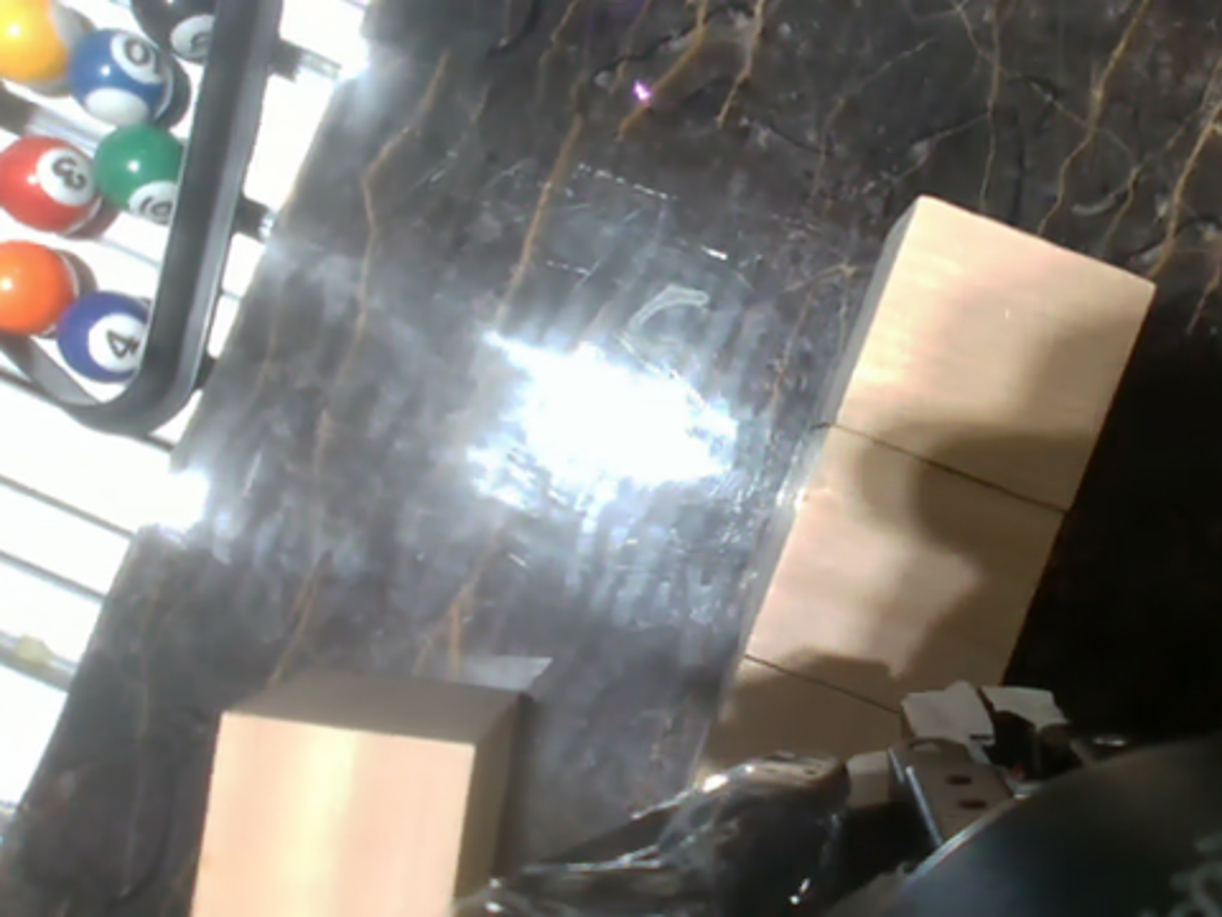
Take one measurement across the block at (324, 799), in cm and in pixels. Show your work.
Actual size: about 6.7 cm
Edges: (213, 788), (496, 817)
Size in pixels = sqrt((496 - 213)^2 + (817 - 788)^2) = 284 px
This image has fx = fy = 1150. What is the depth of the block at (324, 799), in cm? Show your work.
Distance = focal length * actual size / size in pixels = 1150 * 6.7 / 284 = 27.1 cm
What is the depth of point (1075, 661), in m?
0.333
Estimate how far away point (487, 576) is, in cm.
32.6
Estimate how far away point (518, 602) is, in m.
0.326
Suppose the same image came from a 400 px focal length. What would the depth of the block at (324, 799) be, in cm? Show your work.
Distance = focal length * actual size / size in pixels = 400 * 6.7 / 284 = 9.4 cm
